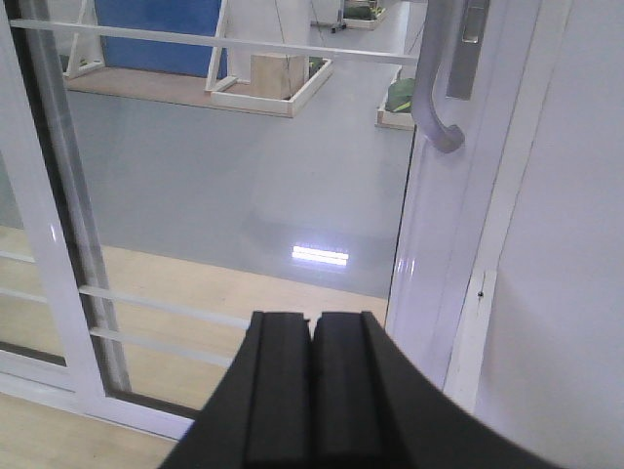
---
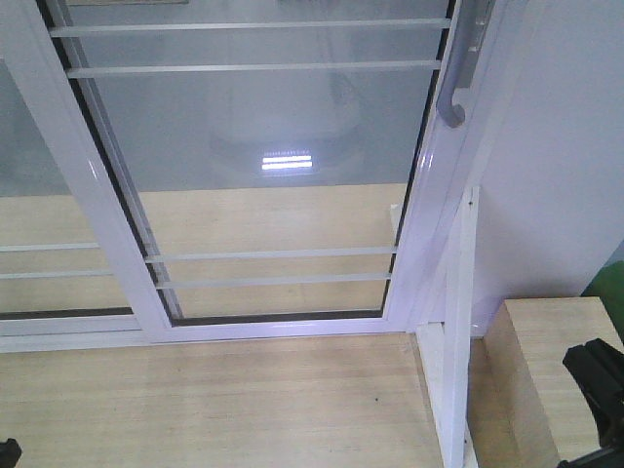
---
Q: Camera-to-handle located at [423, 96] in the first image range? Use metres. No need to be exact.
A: Approximately 0.53 m
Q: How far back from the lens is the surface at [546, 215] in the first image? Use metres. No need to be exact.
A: Approximately 0.62 m
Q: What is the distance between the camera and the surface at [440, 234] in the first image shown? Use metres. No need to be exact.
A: Approximately 0.66 m
